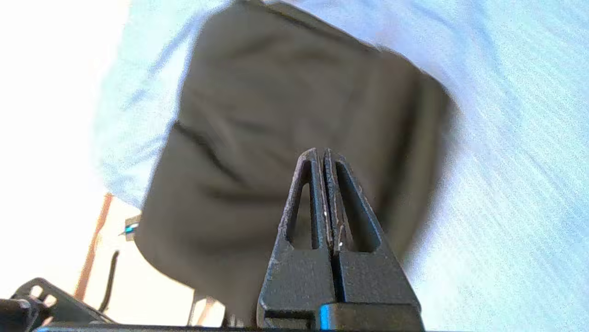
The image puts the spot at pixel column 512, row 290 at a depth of 0.27m.
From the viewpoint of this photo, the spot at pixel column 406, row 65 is 0.30m away.
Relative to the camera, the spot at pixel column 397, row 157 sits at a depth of 0.30m.
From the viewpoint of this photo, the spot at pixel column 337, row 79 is 0.32m away.
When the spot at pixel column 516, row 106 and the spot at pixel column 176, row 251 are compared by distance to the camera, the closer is the spot at pixel column 516, row 106.
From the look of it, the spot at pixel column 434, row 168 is 0.31m from the camera.
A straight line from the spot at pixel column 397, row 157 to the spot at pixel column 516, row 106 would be 0.12m long.
